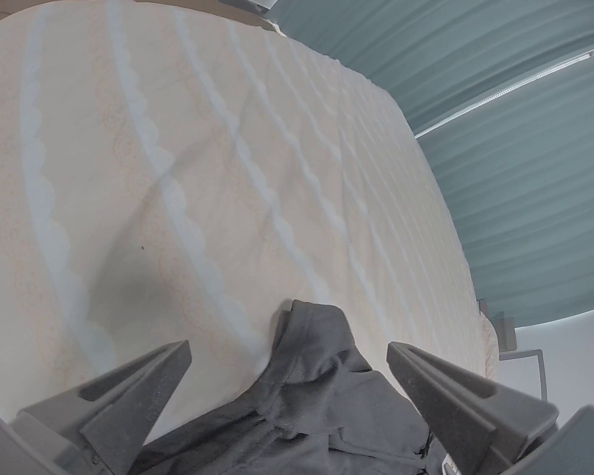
depth offset the spot at pixel (439,128) relative to the spot at pixel (165,296):
103 cm
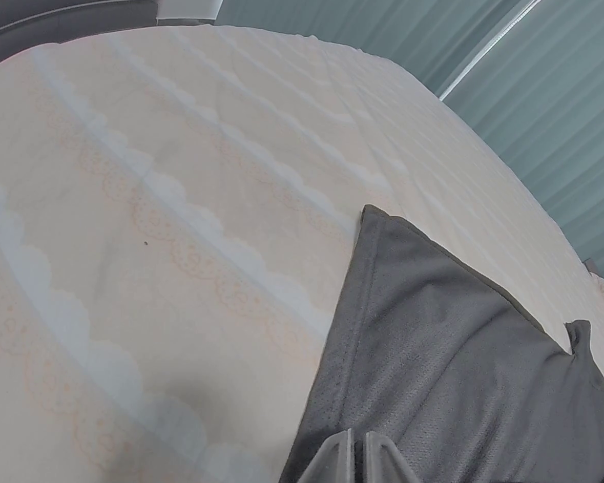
depth offset the spot at pixel (400,93) relative to the spot at pixel (358,331):
49 cm
